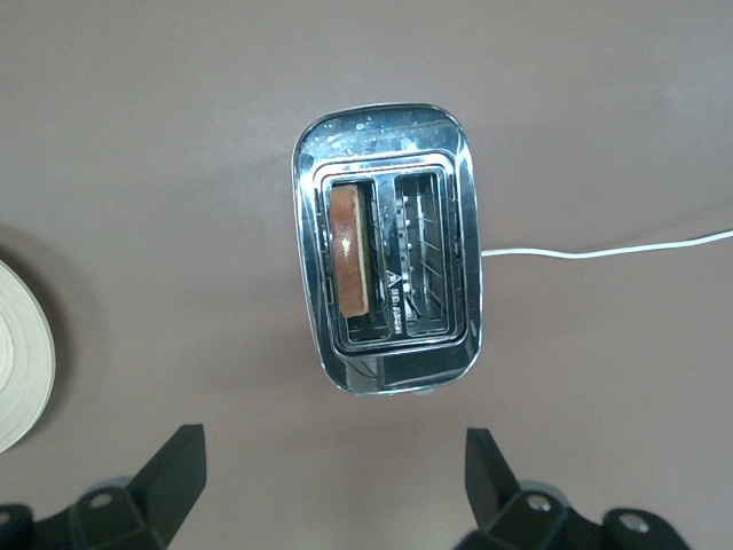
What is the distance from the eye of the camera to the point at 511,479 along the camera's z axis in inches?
4.57

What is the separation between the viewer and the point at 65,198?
20.85 inches

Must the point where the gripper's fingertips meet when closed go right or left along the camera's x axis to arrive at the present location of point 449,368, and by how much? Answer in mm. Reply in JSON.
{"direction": "right", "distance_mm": 83}

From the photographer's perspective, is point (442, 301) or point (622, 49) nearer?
point (442, 301)

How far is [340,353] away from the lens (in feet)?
1.280

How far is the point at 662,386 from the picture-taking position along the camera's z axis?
2.017ft

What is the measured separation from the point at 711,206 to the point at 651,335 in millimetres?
185

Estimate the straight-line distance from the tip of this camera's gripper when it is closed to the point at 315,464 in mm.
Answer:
487

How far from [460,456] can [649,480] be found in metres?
0.285

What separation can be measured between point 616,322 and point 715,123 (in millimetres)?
280

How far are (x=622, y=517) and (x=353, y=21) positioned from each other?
55.1 cm

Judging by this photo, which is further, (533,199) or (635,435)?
(635,435)

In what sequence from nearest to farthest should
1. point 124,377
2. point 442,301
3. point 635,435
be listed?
1. point 442,301
2. point 124,377
3. point 635,435

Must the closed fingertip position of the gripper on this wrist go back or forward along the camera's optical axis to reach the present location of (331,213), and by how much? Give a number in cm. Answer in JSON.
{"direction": "forward", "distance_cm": 16.6}

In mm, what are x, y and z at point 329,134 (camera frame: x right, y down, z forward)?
(-33, -116, 360)

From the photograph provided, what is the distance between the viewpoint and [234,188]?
0.539 meters

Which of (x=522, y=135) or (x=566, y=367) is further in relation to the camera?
(x=566, y=367)

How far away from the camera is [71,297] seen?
0.550 metres

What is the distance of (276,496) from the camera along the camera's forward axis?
60.9 cm

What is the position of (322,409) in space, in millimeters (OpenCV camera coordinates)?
(-63, 178, 592)

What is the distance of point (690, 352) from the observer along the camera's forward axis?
0.609m

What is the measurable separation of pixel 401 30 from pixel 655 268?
0.448 m

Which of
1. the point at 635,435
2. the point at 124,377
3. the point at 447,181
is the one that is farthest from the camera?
the point at 635,435

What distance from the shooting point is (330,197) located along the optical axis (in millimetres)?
336

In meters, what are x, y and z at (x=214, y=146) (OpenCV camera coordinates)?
(-0.185, -0.157, 0.529)

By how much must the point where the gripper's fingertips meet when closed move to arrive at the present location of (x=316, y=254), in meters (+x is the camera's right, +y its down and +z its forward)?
(-0.034, -0.078, 0.211)

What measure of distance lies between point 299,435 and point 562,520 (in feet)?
1.772
